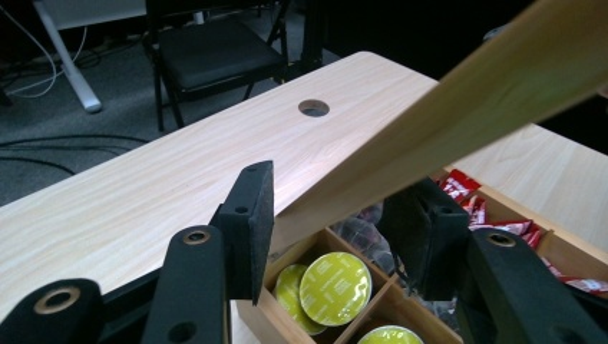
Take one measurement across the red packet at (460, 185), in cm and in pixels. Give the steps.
Physical size ~ 2.1 cm
Opposite edges: (449, 176), (468, 193)
Size in pixels = sqrt((468 - 449)**2 + (193 - 176)**2) = 25 px
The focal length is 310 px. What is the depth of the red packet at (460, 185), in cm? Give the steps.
Depth = focal length * physical size / size in pixels = 310 * 2.1 / 25 = 26.0 cm
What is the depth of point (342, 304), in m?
0.211
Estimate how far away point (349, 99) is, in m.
0.522
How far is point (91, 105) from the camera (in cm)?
144.9
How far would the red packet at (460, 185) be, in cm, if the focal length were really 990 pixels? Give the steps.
Depth = focal length * physical size / size in pixels = 990 * 2.1 / 25 = 83.2 cm
